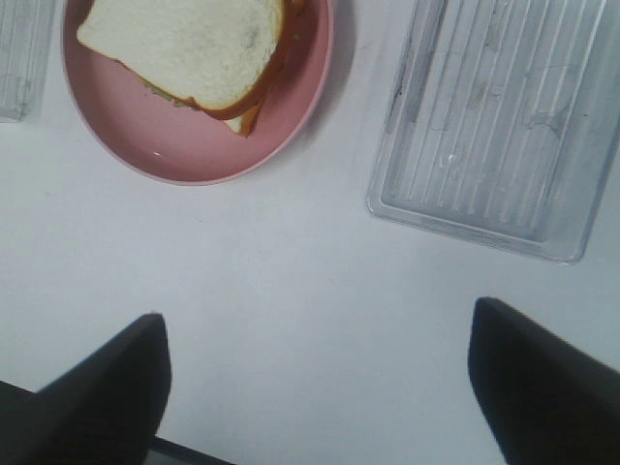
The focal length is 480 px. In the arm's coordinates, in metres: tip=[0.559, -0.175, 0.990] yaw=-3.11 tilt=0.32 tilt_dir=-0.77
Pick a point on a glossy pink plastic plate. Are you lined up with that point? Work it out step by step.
Glossy pink plastic plate: at (172, 144)
Where the gripper would land: (376, 213)
Error right in the image ≈ -0.159 m
Error up in the image ≈ 0.049 m
Image right, in the arm's axes = (cos(yaw), sin(yaw)) = (cos(-3.11), sin(-3.11)) = (-1.000, -0.032)
Image up, in the arm's axes = (-sin(yaw), cos(yaw)) = (0.032, -1.000)
Move = error right × image right + error up × image up = -0.159 × (-1.000, -0.032) + 0.049 × (0.032, -1.000) = (0.161, -0.044) m
Target = tip + move = (0.559, -0.175) + (0.161, -0.044) = (0.720, -0.219) m
Length of the move = √(0.161² + (-0.044)²) = 0.167 m
Lined up (within 0.02 m)? 0.167 ≥ 0.02, so no
